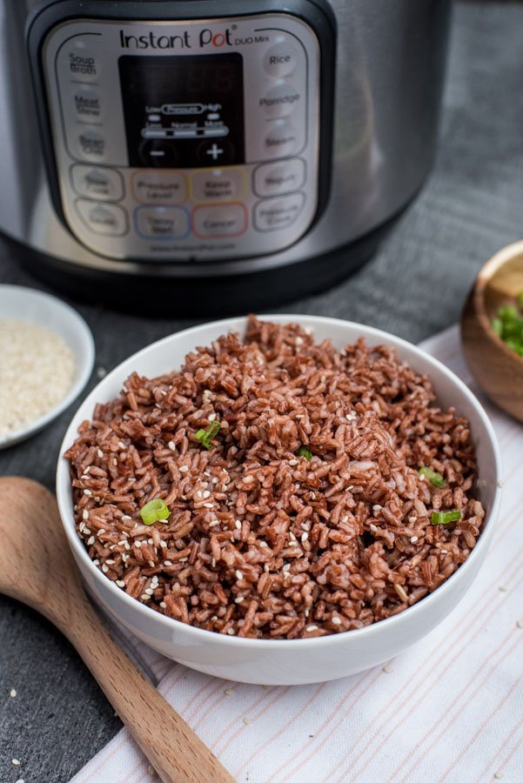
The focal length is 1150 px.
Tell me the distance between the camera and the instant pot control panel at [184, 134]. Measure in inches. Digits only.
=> 21.0
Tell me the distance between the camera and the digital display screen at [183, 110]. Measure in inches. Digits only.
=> 20.8
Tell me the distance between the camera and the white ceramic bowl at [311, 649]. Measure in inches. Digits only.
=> 16.7
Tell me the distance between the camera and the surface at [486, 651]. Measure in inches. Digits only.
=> 19.2
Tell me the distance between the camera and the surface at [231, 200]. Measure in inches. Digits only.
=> 22.0
